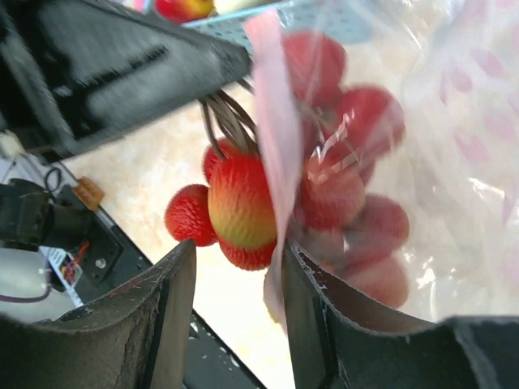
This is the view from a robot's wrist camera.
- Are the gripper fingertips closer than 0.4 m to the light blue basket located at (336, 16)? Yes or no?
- yes
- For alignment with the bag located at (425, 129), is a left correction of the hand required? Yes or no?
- no
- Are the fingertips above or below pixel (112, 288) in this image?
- The fingertips appear above pixel (112, 288) in the image.
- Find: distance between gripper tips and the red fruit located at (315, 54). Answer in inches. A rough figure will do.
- Straight-line range from the fingertips to the red fruit located at (315, 54): 3 in.
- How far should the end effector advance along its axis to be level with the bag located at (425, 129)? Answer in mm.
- In the gripper's forward direction, the gap from the tips to the bag located at (425, 129) measures 177 mm.
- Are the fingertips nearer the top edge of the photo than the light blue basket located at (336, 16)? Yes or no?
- No.
